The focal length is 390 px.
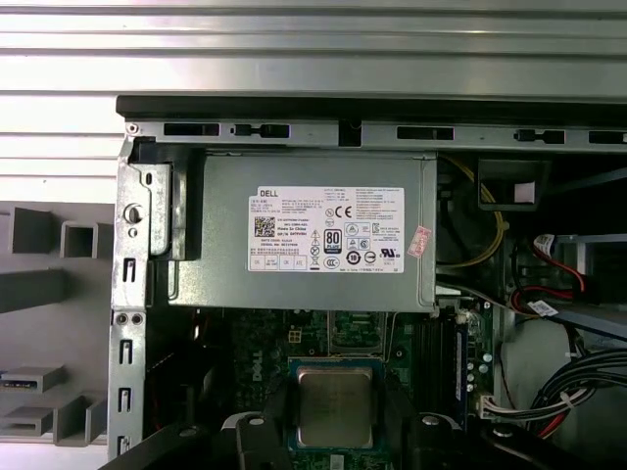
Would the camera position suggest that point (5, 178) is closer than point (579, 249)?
No

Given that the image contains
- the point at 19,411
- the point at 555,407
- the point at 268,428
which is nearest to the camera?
the point at 268,428

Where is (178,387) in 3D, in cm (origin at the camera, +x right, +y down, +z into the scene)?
(-6.8, 7.5, 19.5)

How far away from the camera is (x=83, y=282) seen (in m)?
0.346

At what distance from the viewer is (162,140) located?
0.185 meters

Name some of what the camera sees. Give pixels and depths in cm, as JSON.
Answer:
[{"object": "cpu", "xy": [335, 405], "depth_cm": 15.0}, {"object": "power supply", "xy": [305, 236], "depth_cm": 19.3}]

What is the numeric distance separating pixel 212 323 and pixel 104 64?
0.263m

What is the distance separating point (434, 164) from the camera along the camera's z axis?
0.192m

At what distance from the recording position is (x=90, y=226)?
0.310 metres

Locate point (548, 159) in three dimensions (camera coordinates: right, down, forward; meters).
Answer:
(0.117, -0.040, 0.191)

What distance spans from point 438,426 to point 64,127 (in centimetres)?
39.8

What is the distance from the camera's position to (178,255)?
0.183 metres

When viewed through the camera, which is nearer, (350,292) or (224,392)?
(350,292)

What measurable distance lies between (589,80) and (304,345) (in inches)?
13.83

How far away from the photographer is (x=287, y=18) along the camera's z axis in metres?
0.356

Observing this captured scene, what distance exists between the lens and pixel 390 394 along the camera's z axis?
0.134 m

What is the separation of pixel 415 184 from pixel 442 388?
209 millimetres

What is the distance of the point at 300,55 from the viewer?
0.355 m
